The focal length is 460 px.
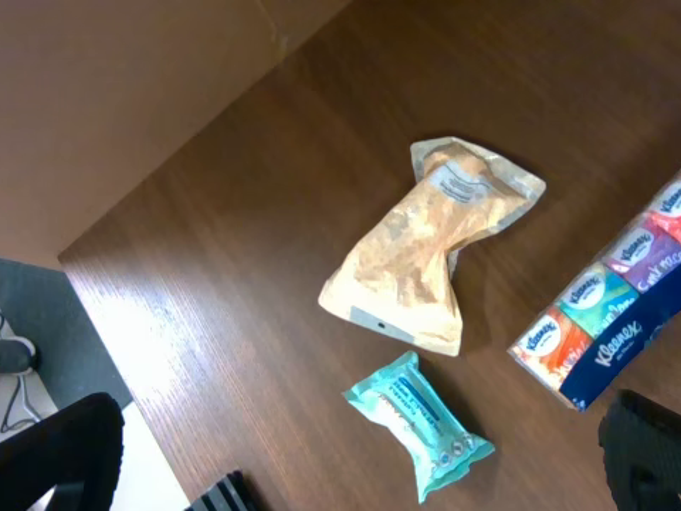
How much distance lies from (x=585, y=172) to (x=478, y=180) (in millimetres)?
107

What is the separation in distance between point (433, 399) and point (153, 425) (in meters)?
0.309

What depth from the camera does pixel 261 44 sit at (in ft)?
1.791

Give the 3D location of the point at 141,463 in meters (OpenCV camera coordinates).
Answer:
(-0.481, 0.505, 1.154)

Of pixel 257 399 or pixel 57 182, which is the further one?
pixel 57 182

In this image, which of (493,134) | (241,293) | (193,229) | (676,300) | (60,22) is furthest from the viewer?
(193,229)

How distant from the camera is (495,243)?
0.448m

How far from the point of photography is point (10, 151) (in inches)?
18.39

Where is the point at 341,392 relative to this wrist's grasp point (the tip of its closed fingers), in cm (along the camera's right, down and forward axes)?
(-0.6, 10.2, 36.5)

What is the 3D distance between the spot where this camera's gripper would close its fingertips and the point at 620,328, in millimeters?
333

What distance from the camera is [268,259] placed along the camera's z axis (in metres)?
0.520

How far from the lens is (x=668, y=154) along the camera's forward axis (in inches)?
16.46

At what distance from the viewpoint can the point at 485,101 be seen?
488mm

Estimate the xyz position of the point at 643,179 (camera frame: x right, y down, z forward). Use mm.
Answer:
(293, -74, 420)

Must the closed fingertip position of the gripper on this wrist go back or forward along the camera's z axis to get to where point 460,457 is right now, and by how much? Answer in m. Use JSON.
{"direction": "forward", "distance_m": 0.290}

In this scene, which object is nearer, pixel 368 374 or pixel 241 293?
pixel 368 374

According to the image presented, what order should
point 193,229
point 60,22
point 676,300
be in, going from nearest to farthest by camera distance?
1. point 676,300
2. point 60,22
3. point 193,229

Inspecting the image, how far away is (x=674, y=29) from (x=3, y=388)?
1890 millimetres

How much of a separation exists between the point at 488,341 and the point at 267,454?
24.7 cm

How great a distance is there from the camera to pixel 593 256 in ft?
1.368

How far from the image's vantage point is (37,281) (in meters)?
1.630

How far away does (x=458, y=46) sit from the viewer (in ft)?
1.686

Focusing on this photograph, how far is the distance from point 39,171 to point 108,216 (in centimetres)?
10.9

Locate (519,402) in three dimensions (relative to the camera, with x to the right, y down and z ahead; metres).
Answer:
(0.164, 0.134, 0.407)

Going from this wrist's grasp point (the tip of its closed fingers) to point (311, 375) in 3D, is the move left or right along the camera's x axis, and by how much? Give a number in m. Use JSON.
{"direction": "left", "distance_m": 0.036}

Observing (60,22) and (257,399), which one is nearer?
(60,22)

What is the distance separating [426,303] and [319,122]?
0.828 ft
